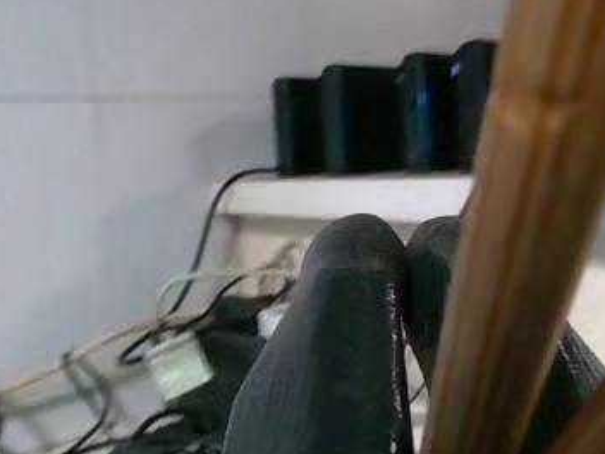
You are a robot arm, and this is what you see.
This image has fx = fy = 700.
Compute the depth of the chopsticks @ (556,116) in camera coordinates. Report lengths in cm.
5.1 cm
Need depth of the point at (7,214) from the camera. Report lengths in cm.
66.7 cm
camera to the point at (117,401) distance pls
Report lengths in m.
0.714 m
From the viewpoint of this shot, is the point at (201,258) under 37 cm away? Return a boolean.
false
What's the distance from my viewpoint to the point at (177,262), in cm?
76.7 cm
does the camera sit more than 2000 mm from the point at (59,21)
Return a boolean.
false
